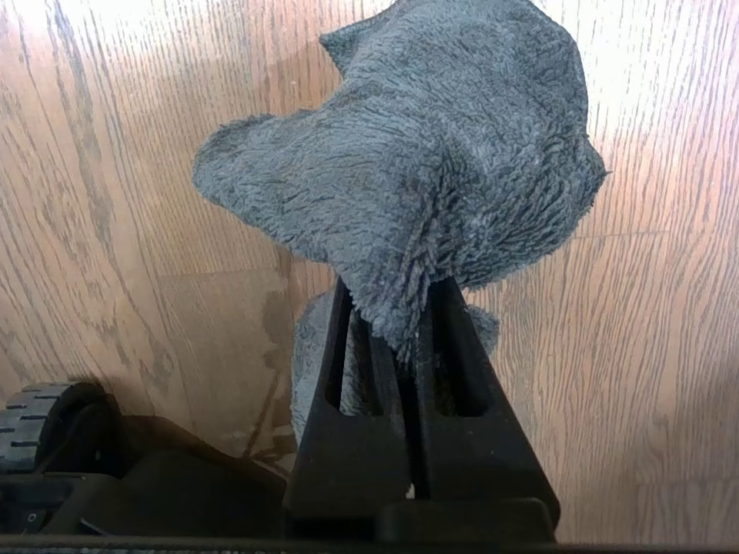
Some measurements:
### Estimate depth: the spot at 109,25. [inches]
Around 16.4 in

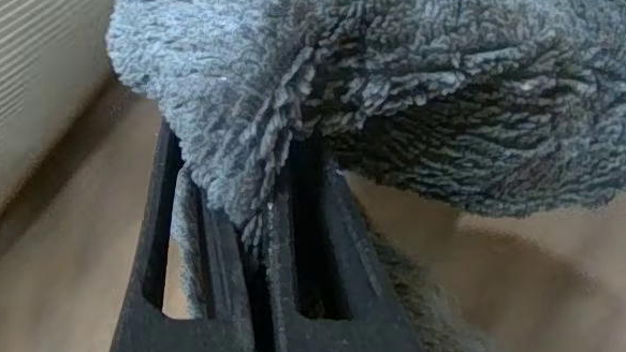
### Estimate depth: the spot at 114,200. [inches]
Around 11.7 in

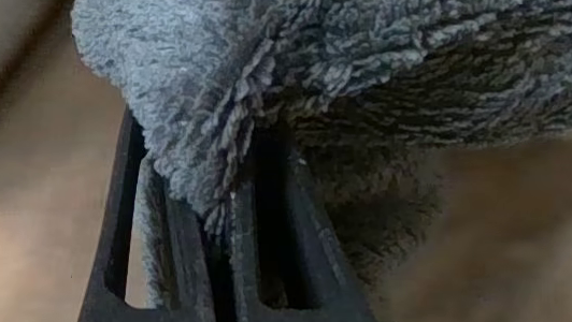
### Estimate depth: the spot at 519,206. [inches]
Around 9.0 in

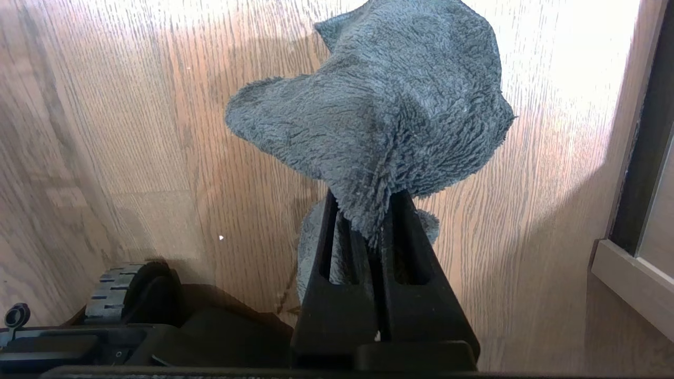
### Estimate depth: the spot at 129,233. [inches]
Around 21.5 in

